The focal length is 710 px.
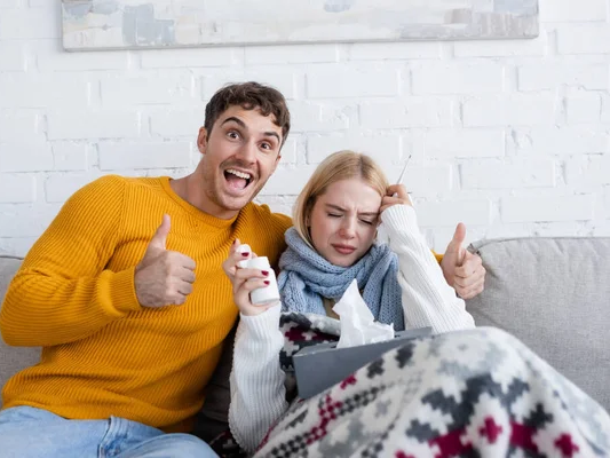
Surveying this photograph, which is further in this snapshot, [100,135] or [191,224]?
[100,135]

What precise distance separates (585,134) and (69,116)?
56.6 inches

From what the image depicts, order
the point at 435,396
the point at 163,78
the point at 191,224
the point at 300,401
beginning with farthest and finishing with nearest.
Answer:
1. the point at 163,78
2. the point at 191,224
3. the point at 300,401
4. the point at 435,396

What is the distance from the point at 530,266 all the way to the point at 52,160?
1.29 metres

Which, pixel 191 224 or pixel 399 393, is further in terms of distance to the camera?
pixel 191 224

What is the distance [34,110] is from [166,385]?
0.91 meters

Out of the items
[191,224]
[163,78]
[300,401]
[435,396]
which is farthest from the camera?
[163,78]

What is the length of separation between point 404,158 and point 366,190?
0.37 metres

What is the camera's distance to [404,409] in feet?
3.25

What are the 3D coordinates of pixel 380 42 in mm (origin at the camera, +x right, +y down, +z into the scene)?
(209, -514, 1951)

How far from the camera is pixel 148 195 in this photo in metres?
1.57

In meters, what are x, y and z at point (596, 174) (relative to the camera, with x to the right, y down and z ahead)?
(0.82, -0.15, 1.98)

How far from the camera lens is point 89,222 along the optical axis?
1469 millimetres

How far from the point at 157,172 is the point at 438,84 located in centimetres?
82

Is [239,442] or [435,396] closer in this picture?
[435,396]

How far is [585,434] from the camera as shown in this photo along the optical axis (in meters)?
0.96

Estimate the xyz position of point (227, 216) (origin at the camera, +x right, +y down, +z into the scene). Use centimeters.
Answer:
(-18, -3, 165)

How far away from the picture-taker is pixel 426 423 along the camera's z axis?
0.97m

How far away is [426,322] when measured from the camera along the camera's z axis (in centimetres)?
149

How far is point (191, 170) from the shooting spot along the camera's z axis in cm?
196

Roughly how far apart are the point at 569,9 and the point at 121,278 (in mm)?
1427

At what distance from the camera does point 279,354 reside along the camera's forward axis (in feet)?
4.76

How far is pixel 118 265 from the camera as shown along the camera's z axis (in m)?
1.52
